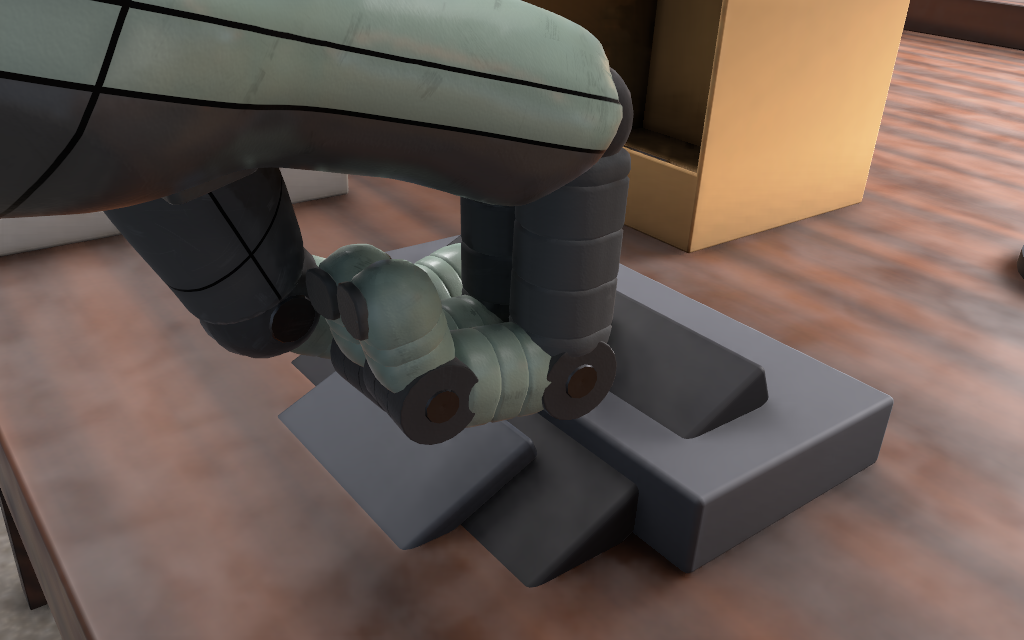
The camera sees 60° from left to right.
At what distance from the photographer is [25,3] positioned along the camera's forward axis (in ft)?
0.289

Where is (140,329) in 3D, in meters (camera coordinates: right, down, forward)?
(-0.141, 0.004, 0.336)

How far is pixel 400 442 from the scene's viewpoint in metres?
0.263

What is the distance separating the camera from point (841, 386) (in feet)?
0.898

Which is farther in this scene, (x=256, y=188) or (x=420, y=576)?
(x=420, y=576)

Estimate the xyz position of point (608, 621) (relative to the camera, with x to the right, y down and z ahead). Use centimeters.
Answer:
(2.4, 7.4, 21.6)

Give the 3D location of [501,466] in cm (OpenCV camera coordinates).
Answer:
(-0.3, 4.1, 24.6)

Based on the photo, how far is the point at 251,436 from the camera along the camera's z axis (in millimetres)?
277

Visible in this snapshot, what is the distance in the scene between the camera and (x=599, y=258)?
174 millimetres

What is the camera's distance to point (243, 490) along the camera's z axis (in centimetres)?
25.4

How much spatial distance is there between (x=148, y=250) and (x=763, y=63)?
0.321 meters

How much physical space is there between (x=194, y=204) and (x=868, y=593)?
0.620 ft

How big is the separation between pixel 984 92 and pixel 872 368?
0.622 meters

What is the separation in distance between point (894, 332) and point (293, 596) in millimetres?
266

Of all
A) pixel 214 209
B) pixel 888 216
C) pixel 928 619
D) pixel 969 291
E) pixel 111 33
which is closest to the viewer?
pixel 111 33

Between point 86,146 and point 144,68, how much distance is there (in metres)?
0.011

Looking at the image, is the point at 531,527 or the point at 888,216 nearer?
the point at 531,527

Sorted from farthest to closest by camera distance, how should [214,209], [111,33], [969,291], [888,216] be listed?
1. [888,216]
2. [969,291]
3. [214,209]
4. [111,33]

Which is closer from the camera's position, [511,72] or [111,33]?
[111,33]

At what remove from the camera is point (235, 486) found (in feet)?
0.836

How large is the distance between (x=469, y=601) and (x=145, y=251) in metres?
0.114

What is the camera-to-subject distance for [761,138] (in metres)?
0.431

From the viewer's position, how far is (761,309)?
0.379m
